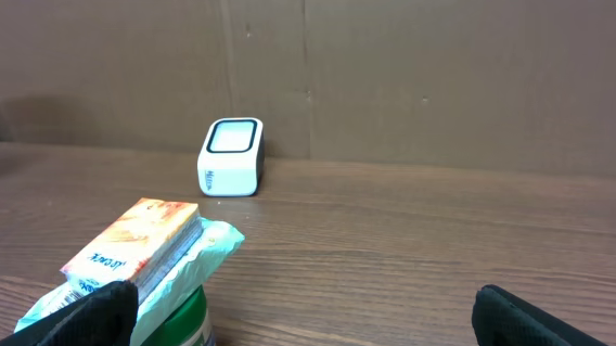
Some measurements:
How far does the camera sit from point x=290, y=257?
roughly 40.2 centimeters
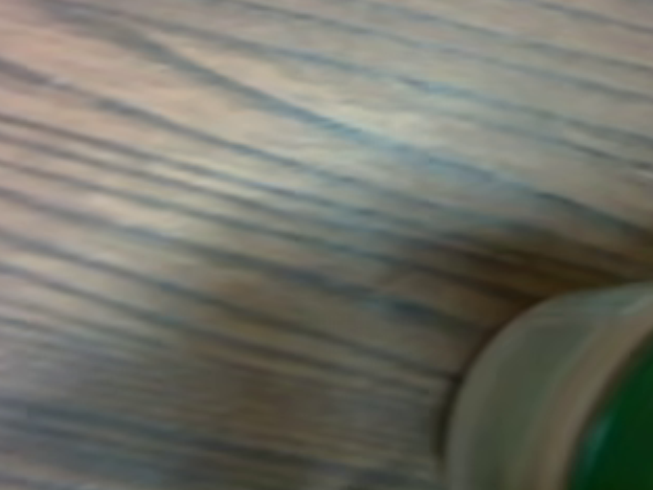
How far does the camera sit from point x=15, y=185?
roughly 13.5 centimeters
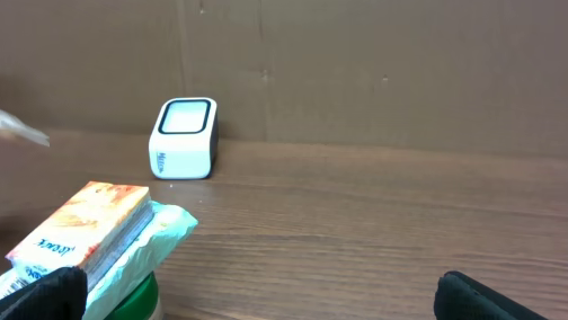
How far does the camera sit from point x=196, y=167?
roughly 51.8 centimeters
